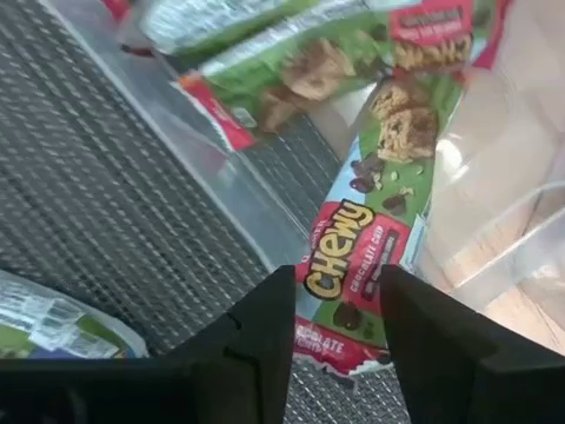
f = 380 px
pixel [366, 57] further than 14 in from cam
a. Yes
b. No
b
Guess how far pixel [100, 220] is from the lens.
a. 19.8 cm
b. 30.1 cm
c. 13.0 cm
a
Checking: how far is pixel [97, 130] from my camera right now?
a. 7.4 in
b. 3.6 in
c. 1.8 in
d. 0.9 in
a
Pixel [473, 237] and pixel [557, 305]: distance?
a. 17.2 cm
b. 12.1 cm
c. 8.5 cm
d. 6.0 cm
d
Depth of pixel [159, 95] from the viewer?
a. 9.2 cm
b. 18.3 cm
b
